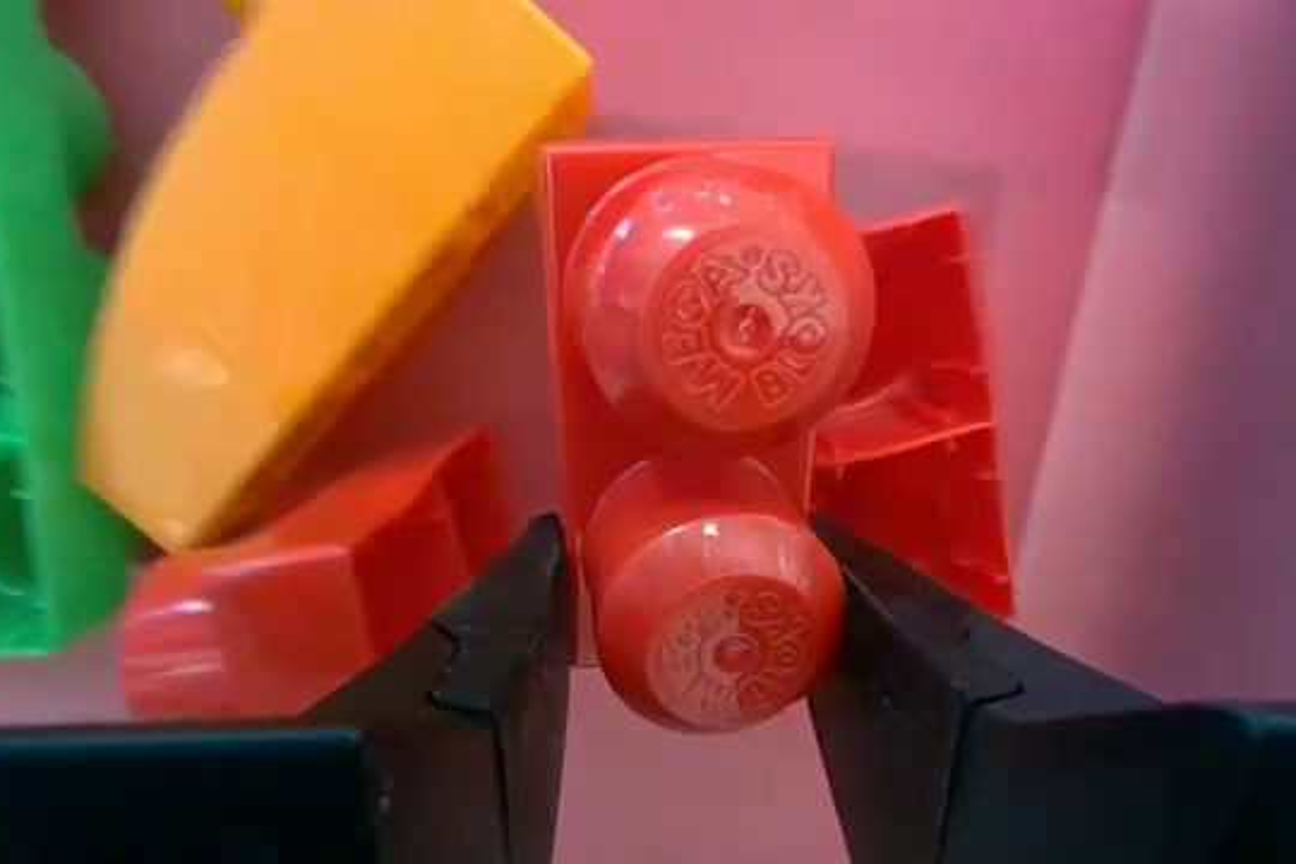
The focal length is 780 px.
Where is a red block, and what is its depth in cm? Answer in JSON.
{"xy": [265, 615], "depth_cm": 8.7}
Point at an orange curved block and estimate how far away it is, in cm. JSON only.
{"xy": [344, 176], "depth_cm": 10.6}
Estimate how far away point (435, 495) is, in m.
0.110
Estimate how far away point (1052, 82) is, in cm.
14.3
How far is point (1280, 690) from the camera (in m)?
0.165
